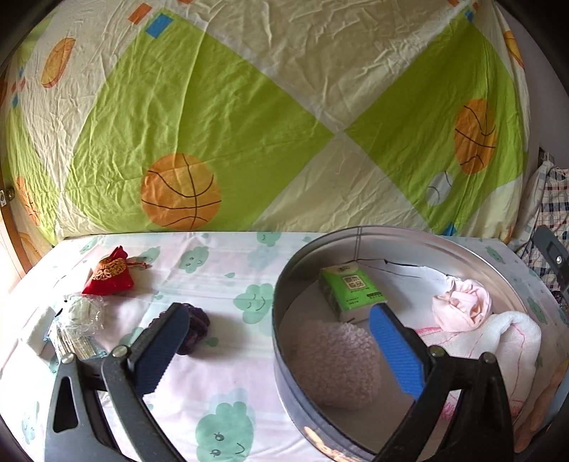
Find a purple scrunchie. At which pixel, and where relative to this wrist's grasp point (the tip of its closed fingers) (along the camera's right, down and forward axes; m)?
(199, 323), offset (-0.076, 0.043, 0.059)

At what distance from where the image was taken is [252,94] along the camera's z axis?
0.236 m

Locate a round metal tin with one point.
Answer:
(281,341)

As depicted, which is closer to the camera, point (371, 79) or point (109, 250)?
point (371, 79)

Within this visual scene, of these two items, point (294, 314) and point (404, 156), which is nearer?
point (294, 314)

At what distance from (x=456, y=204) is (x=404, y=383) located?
428mm

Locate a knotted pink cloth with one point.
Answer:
(462, 307)

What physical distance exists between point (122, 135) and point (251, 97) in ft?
0.714

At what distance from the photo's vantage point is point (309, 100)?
0.245 metres

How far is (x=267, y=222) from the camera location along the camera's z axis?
378mm

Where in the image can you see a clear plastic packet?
(78, 320)

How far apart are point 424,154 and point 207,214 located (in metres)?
0.395

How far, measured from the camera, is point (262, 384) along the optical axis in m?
0.157

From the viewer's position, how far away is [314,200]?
1.158 feet

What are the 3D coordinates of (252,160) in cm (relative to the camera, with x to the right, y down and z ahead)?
(-3.7, -12.0, 29.6)

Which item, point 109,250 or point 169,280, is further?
point 109,250

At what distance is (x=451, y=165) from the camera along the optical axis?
0.942 ft

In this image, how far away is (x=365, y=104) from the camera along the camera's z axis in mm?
245

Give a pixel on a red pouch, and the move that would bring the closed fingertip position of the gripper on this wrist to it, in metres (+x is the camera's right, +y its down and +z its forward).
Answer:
[108, 273], offset (-0.229, 0.007, 0.097)

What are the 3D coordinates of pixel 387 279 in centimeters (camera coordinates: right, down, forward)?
(14.2, 4.8, 25.5)

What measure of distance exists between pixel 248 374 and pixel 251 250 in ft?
0.661

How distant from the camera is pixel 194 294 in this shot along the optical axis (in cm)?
25.4

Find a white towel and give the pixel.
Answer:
[505, 337]
